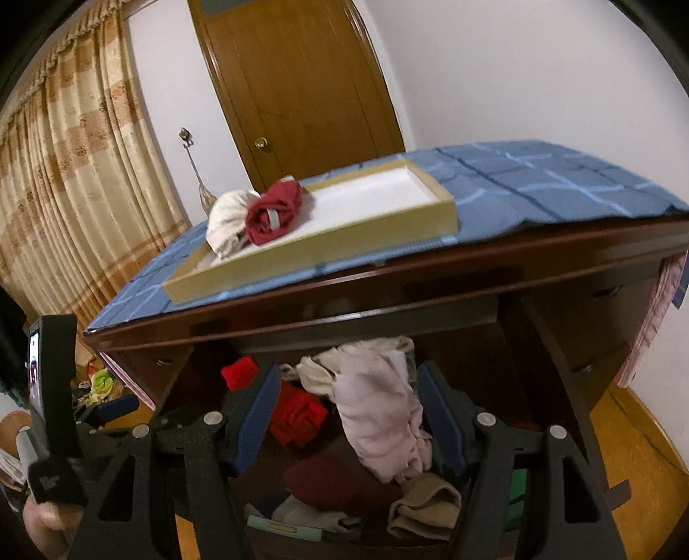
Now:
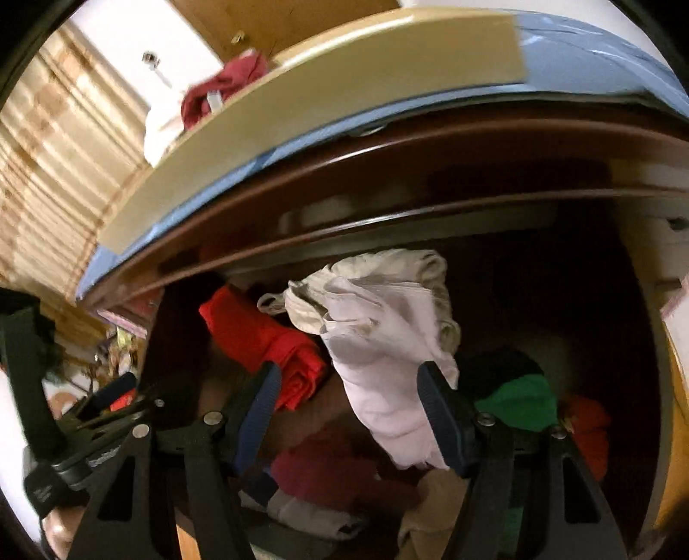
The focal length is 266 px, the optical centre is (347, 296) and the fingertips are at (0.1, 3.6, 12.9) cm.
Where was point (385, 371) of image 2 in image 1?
[374, 405]
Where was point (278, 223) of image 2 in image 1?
[303, 311]
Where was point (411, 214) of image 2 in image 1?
[396, 310]
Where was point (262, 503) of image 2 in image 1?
[267, 515]
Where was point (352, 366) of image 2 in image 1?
[352, 402]
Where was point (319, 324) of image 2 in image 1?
[324, 386]
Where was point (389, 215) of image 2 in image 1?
[379, 310]
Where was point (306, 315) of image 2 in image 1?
[316, 379]
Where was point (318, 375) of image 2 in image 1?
[322, 420]
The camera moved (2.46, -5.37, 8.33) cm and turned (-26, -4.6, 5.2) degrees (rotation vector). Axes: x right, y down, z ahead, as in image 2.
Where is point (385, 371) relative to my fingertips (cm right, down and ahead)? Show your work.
In image 1: (374, 405)
Lens distortion: small
With the camera's turn undone = (374, 405) rotated by (26, 4.6, -5.2) degrees = (397, 276)
Disparity in y = 276 - 371 = -95 px
Pixels from centre = 276 - 296 = -20 px
Depth = (focal length * move down - pixels from centre * move ahead) / disparity = (266 * (-5.37) - (-20) * 8.33) / (-95) = (-1428.42 - (-166.6)) / (-95) = -1261.82 / (-95) = 13.3 cm
Right of the camera ~ 2.0 cm
Down from the camera ~ 3.9 cm
From the fingertips = (right, down, depth) - fingertips = (2.0, 3.9, 13.3) - (0.1, 3.6, 12.9) = (1.9, 0.3, 0.4) cm
If I closed now, would that point be between the fingertips? yes
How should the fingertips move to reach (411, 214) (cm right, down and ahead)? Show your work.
In image 1: (396, 310)
Lens distortion: too large to triangulate
Depth by eye ~ 11.9 cm
Right of the camera ~ 3.1 cm
Down from the camera ~ -3.9 cm
From the fingertips = (right, down, depth) - fingertips = (3.1, -3.9, 11.9) - (0.1, 3.6, 12.9) = (3.0, -7.5, -1.0) cm
If I closed now, would that point be between the fingertips? no
